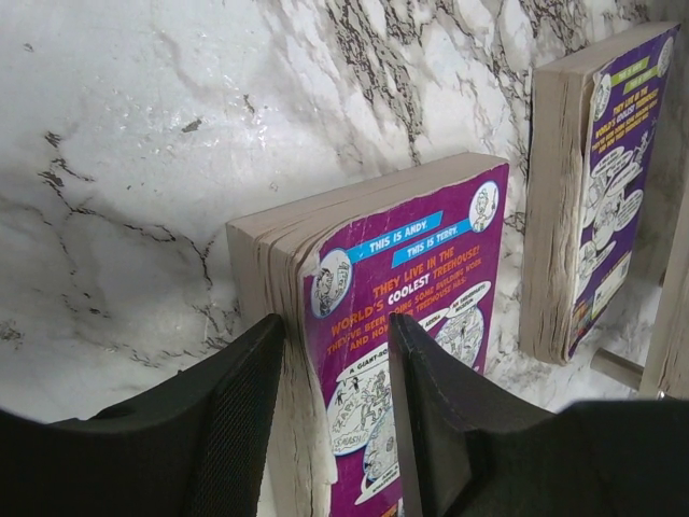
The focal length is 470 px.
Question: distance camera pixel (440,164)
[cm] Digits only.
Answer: 20.6

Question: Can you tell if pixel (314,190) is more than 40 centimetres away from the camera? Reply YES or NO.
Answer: NO

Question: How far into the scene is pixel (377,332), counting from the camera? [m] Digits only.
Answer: 0.180

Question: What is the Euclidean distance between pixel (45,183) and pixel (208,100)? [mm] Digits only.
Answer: 49

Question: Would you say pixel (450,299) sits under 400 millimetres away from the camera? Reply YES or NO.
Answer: YES

